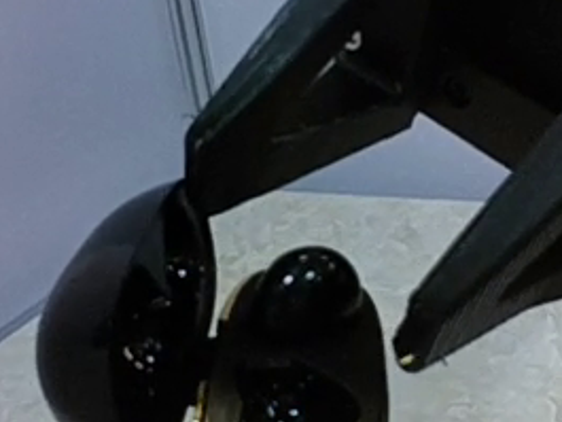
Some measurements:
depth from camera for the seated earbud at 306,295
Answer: 100 mm
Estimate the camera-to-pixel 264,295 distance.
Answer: 100 mm
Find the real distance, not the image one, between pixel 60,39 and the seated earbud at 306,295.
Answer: 735 mm
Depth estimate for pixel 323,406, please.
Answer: 88 mm
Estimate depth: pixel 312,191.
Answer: 961 mm
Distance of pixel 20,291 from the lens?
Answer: 734 mm
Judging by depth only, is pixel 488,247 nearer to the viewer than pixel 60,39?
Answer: yes
